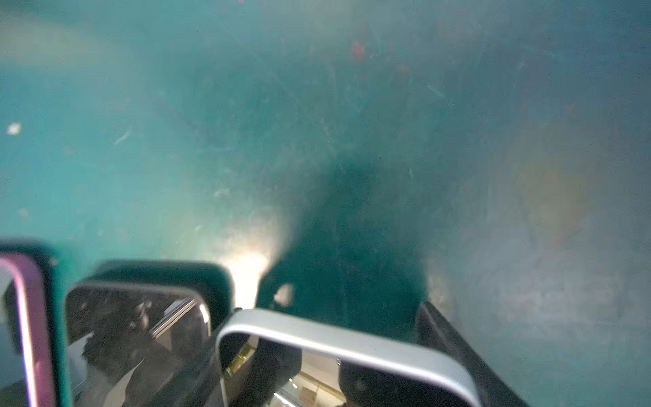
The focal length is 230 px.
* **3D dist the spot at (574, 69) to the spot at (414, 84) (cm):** 6.0
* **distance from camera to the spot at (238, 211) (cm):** 10.2
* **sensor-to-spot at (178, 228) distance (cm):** 10.5
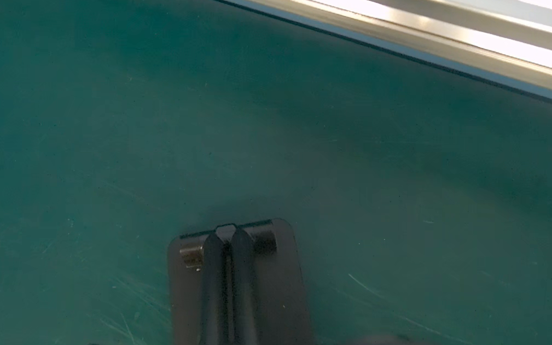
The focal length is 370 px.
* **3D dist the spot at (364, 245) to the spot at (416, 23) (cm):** 11.0
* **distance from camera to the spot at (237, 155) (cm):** 22.9
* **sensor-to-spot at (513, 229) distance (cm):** 21.7
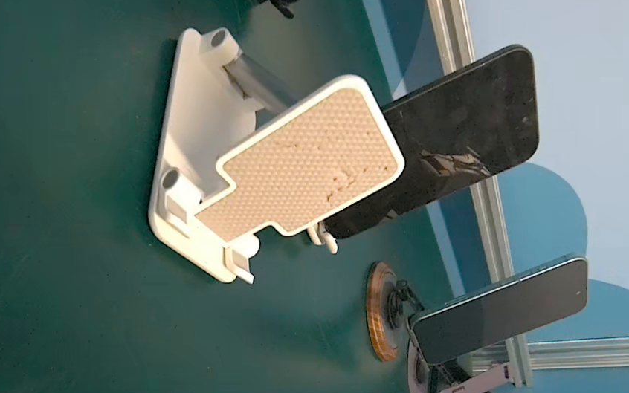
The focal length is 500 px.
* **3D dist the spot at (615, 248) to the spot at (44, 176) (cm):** 77.5
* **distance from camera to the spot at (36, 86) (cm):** 18.9
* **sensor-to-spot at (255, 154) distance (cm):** 21.6
